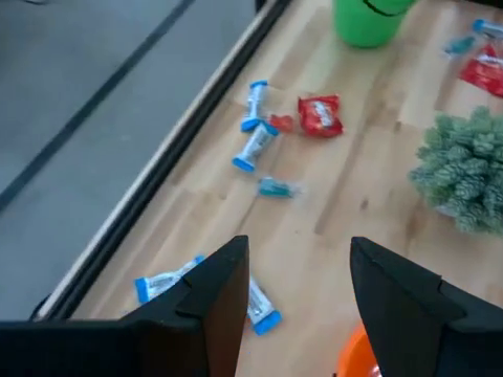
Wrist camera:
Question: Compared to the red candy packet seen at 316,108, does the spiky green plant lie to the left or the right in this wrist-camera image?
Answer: right

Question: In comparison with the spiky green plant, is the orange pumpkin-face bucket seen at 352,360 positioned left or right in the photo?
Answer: left

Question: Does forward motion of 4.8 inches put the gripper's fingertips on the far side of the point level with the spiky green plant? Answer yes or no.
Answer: no

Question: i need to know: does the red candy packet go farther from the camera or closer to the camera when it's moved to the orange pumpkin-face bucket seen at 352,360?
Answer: closer

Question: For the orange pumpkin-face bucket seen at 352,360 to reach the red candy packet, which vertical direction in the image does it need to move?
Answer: up

